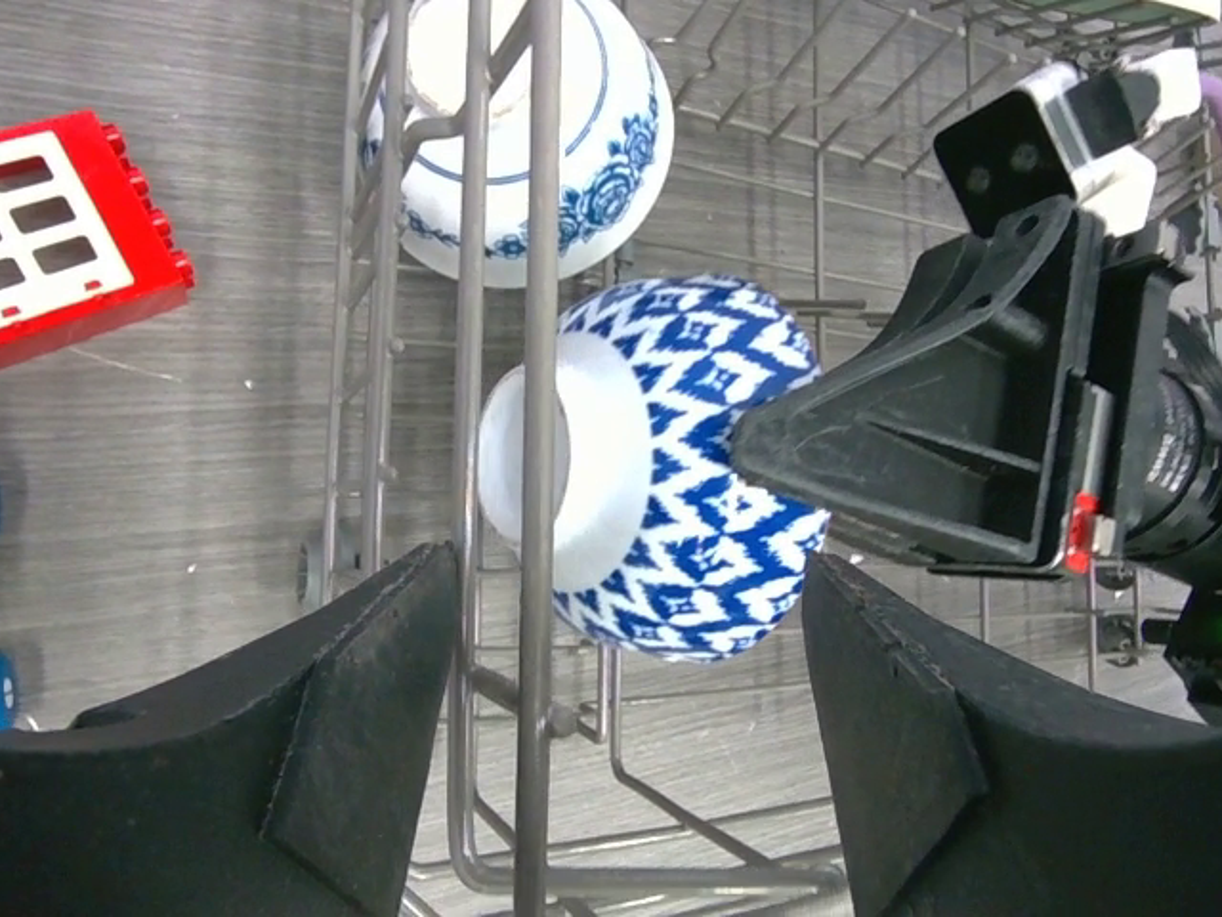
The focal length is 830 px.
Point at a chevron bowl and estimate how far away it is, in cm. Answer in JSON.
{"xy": [684, 545], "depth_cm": 19.7}
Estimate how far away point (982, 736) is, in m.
0.071
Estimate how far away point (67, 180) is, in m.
0.269
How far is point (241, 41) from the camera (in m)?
0.327
